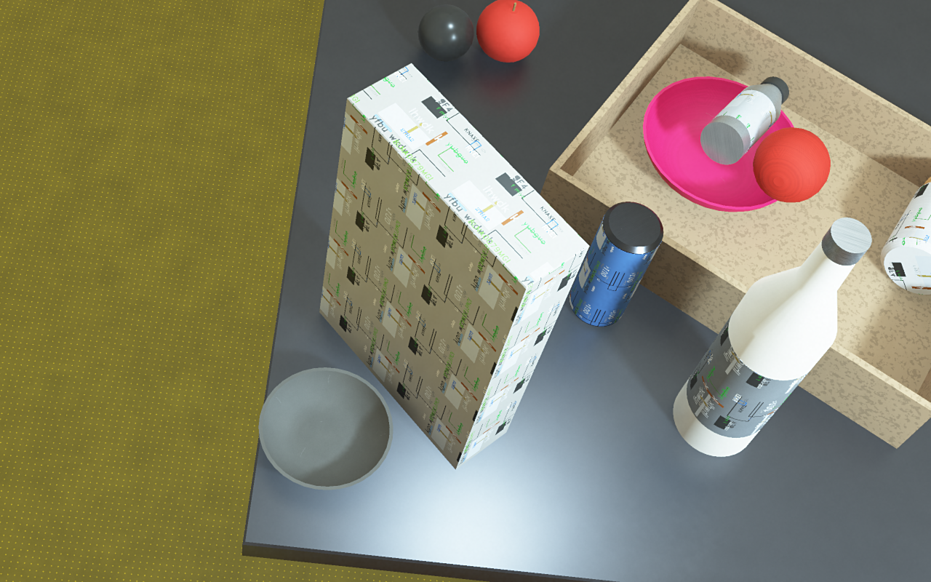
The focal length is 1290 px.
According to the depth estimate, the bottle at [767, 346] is 1.0 m from the camera.
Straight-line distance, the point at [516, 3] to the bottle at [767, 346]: 0.5 m.
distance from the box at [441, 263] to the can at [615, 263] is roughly 0.2 m
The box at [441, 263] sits 0.9 m from the camera.
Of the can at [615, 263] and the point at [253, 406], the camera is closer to the can at [615, 263].
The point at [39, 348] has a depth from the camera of 2.1 m.
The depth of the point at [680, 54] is 1.4 m.
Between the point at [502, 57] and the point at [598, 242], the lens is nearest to the point at [598, 242].
